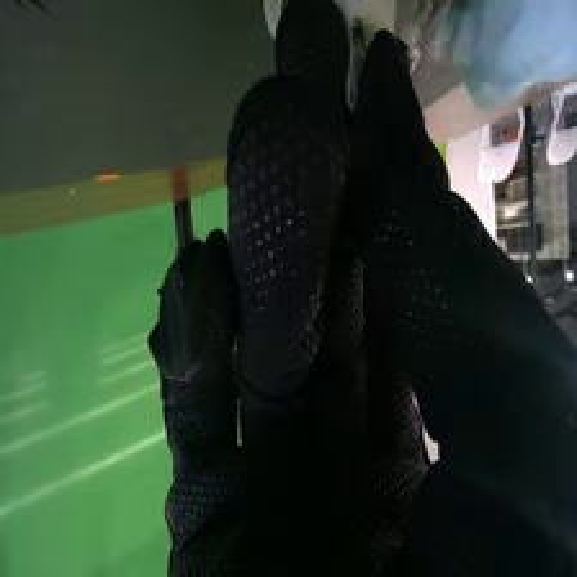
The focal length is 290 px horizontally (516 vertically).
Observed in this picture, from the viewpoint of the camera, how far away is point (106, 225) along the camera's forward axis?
1.06 meters

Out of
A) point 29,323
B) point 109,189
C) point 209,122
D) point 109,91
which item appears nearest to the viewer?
point 109,91

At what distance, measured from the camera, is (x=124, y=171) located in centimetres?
24.5

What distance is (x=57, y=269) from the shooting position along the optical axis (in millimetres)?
1010

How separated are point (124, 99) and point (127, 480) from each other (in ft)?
3.89

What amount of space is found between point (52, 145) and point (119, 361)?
105.6 centimetres

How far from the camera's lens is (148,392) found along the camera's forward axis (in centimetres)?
113.2

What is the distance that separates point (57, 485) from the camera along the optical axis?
1.03 meters

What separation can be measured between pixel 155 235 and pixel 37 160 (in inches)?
39.92

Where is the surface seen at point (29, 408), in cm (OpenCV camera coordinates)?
(-89.4, 23.4, 98.5)

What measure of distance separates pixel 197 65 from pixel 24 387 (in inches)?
47.58

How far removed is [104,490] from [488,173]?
3.02m

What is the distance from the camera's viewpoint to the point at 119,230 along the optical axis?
1083 millimetres

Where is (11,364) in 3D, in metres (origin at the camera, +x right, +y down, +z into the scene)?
(-0.932, 0.146, 0.962)

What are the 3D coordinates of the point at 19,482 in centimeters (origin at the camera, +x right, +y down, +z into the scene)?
(-92.3, 37.5, 98.1)

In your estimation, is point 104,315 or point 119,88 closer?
point 119,88

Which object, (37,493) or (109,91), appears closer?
(109,91)

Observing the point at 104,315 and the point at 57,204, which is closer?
the point at 57,204

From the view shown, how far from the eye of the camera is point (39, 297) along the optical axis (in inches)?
39.05

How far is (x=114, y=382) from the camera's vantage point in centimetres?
108.9

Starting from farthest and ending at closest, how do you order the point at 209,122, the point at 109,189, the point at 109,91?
the point at 109,189 → the point at 209,122 → the point at 109,91

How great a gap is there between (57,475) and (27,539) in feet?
0.46

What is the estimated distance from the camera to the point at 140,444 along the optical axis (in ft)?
3.69
